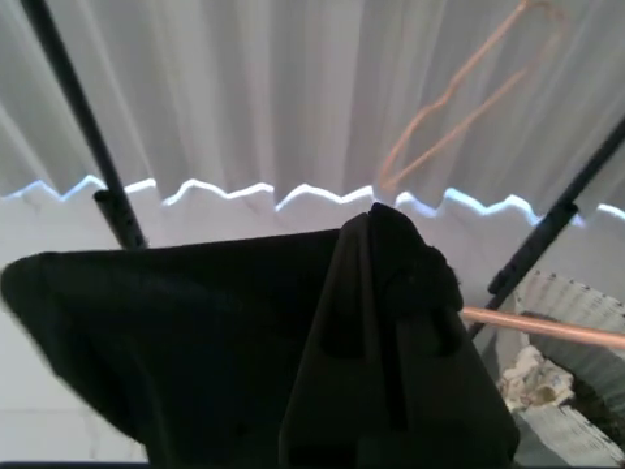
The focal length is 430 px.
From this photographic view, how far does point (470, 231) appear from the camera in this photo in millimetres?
1532

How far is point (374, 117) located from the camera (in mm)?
1298

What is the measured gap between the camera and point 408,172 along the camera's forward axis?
4.720 feet

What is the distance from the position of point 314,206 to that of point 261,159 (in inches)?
10.10

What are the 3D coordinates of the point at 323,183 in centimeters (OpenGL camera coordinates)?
(4.2, 18.9, -155.1)

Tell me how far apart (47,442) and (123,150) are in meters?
0.864

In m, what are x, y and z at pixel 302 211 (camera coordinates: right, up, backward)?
(-0.034, 0.084, -1.548)

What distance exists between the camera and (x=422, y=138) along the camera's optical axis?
136.2 centimetres

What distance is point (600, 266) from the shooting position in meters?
1.487

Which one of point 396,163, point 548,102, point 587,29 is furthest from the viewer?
point 396,163

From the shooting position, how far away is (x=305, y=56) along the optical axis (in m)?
1.131

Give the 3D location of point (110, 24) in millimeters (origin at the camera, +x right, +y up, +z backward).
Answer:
(-500, 521, -1067)

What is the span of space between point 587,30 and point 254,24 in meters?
0.852

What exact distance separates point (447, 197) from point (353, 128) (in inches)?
19.87

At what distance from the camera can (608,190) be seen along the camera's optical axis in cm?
153.3

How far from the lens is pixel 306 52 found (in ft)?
3.687

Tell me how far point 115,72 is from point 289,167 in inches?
23.20

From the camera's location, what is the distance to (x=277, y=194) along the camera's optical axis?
155.5 cm

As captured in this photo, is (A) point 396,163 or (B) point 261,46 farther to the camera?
(A) point 396,163

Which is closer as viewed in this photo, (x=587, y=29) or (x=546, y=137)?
(x=587, y=29)

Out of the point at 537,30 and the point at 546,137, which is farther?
the point at 546,137

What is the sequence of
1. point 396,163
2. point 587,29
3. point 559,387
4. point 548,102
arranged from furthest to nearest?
point 396,163
point 548,102
point 587,29
point 559,387

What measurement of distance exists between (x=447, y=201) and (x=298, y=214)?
0.568 meters
